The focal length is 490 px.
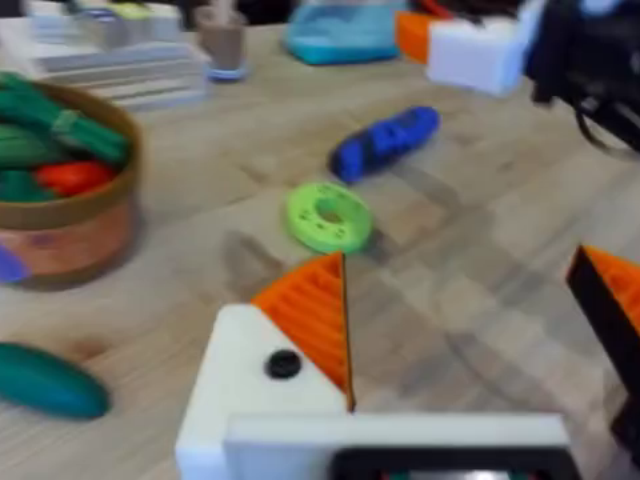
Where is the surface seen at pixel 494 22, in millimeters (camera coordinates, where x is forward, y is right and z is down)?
(312, 113, -142)

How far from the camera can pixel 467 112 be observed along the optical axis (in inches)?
30.19

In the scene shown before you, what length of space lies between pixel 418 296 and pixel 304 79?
381mm

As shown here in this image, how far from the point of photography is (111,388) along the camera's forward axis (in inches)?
13.33

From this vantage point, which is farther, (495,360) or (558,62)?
(495,360)

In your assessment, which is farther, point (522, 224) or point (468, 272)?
point (522, 224)

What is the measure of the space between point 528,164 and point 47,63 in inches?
24.27

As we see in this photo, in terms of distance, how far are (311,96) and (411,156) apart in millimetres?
161

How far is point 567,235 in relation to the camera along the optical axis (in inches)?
23.99

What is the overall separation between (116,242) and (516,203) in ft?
1.60

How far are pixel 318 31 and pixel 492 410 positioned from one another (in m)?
0.56

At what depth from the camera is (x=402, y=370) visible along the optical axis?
1.340ft

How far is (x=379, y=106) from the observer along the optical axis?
0.70 m

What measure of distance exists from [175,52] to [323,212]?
251 mm

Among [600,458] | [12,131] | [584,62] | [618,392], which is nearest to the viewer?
[584,62]

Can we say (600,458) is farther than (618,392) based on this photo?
No

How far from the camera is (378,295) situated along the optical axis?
1.499 feet

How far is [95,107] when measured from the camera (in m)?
0.39

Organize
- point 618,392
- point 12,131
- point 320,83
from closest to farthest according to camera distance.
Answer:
point 12,131, point 618,392, point 320,83

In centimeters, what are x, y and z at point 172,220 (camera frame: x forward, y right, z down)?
(45.2, -13.4, -1.8)

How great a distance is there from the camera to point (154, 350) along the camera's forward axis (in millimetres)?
364

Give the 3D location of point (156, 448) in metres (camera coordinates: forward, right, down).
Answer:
(0.321, -0.106, 0.136)

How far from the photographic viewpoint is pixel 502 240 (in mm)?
564
